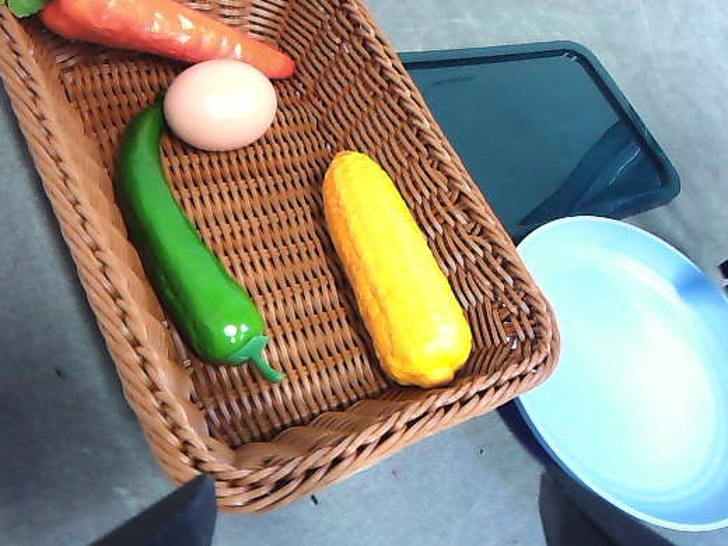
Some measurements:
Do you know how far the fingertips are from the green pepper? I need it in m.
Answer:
0.188 m
